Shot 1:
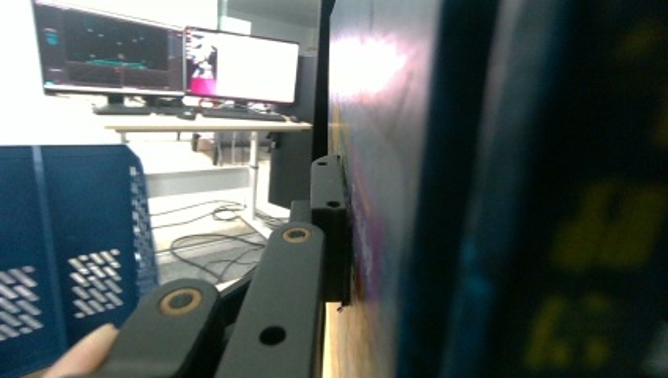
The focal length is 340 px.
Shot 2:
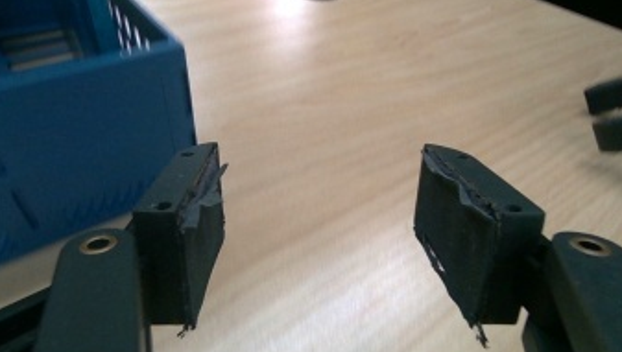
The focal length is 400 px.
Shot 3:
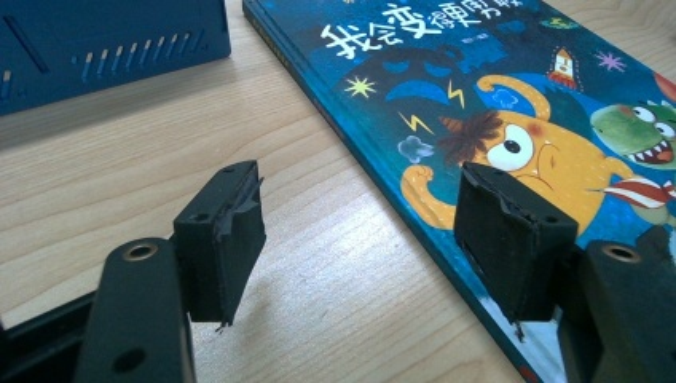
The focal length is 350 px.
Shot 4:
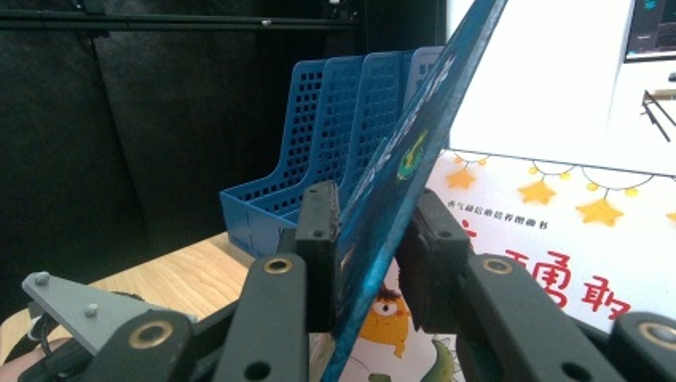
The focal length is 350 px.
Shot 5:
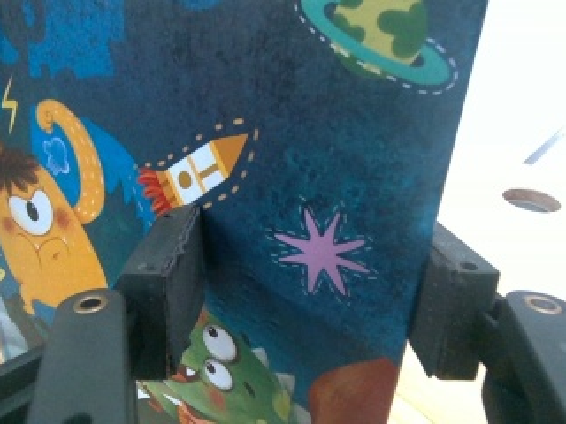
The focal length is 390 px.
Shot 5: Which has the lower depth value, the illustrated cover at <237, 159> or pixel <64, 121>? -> The illustrated cover at <237, 159>.
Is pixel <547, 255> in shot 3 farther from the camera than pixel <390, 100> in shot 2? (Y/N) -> N.
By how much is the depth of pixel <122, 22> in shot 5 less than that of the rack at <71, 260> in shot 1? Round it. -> 0.3 metres.
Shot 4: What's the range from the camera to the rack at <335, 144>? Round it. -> 0.6 metres.
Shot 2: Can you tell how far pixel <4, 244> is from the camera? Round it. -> 0.2 metres.
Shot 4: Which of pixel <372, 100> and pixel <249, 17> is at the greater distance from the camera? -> Pixel <249, 17>.
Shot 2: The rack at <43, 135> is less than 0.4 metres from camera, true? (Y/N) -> Y.
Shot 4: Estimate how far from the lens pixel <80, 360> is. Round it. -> 0.2 metres.
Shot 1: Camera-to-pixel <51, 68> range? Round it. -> 1.4 metres.
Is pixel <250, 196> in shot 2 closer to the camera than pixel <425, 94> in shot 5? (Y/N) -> N.
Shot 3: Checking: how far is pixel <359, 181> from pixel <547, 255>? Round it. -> 0.1 metres.
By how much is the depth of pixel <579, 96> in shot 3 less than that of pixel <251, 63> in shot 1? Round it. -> 1.7 metres.
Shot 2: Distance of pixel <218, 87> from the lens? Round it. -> 0.3 metres.
